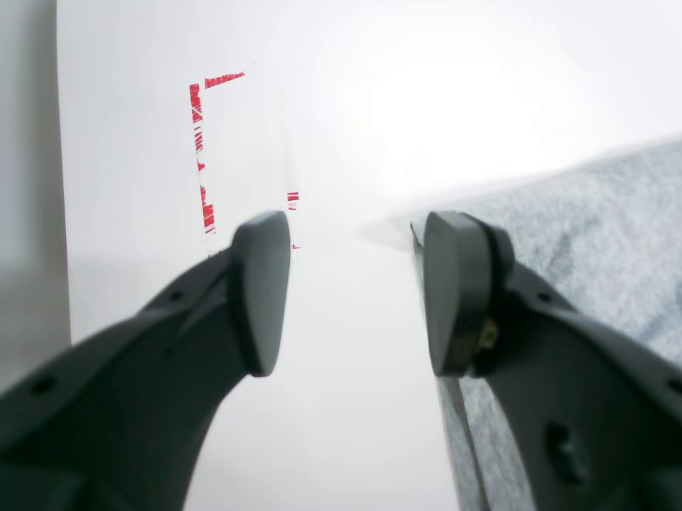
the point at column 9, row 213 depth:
41.5 centimeters.
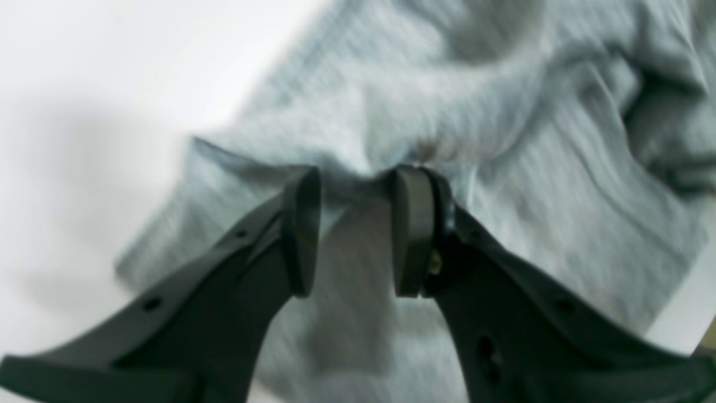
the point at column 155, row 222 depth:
14.0 centimeters.
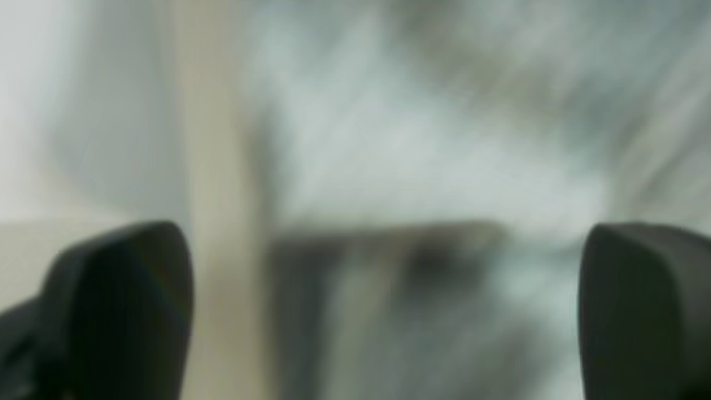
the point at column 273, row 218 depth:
12.3 centimeters.
